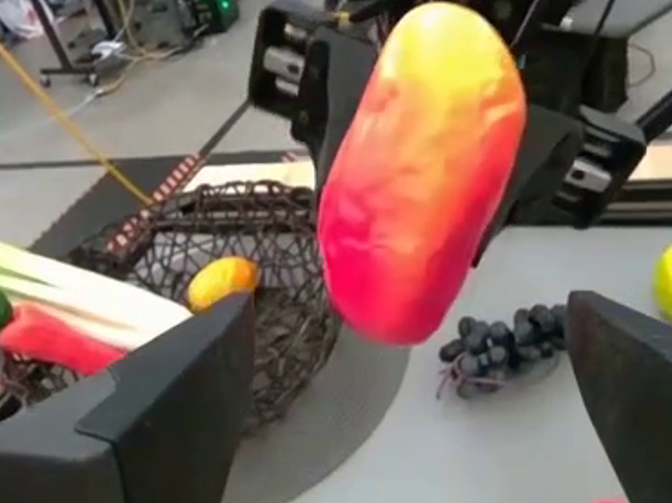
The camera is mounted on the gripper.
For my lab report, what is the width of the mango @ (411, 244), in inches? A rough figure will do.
2 inches

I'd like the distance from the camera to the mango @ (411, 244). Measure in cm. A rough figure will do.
19 centimetres

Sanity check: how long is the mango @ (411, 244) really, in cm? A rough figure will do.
11 centimetres

